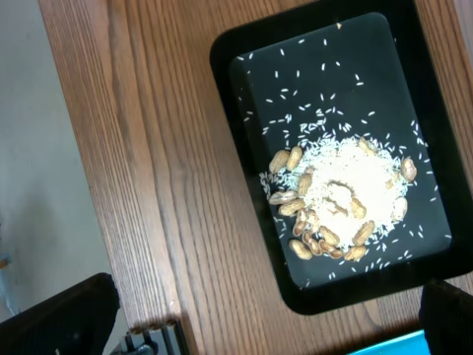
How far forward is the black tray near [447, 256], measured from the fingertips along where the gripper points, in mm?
179

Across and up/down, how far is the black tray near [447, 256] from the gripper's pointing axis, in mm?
177 right; 137 down

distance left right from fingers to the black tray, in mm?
177 right

